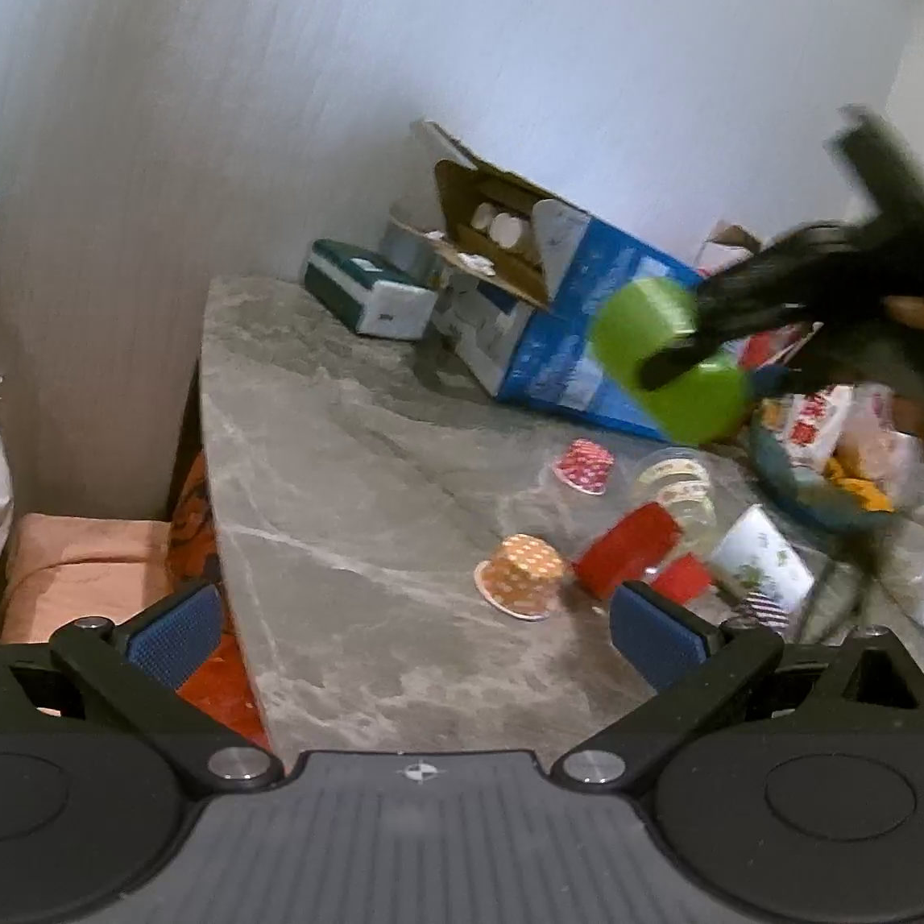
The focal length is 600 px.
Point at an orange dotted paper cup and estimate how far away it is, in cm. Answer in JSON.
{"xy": [524, 574], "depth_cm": 31.4}
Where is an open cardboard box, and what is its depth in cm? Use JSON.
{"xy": [496, 232], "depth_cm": 64.1}
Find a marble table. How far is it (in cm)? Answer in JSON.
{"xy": [351, 457], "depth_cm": 40.3}
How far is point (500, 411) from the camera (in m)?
0.578
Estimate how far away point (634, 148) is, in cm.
75.1
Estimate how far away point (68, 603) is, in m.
0.561
